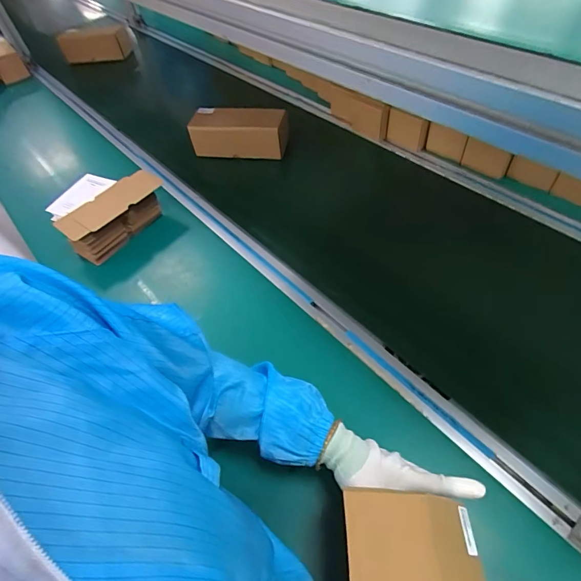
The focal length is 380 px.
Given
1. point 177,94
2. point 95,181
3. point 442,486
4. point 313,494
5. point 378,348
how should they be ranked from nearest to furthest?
point 442,486, point 313,494, point 378,348, point 95,181, point 177,94

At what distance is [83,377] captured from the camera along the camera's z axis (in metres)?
0.23

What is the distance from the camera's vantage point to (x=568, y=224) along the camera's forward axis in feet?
2.29

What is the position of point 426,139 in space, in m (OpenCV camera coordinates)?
(0.315, -0.350, 0.881)

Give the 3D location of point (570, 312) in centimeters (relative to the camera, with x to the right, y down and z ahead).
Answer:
(57.2, 4.6, 77.6)

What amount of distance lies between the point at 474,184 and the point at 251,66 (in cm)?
84.0

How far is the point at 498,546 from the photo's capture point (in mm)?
451

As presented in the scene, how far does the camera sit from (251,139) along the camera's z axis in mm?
889

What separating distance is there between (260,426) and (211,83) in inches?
58.19

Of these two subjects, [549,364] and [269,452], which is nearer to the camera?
[269,452]

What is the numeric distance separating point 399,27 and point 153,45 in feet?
5.46

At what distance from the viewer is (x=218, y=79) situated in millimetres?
1455

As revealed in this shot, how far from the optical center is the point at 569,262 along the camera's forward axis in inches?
28.36

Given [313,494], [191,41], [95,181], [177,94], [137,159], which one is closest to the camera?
[313,494]

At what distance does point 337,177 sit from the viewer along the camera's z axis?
0.95 meters

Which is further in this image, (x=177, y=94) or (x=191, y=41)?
(x=177, y=94)

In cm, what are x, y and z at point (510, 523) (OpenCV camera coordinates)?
(26.1, 27.7, 45.1)

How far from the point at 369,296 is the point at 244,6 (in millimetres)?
747

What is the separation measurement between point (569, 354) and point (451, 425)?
1.605 ft

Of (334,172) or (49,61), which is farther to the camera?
(49,61)

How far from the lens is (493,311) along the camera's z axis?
2.884ft

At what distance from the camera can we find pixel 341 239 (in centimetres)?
97.3

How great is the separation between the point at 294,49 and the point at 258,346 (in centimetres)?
43.7
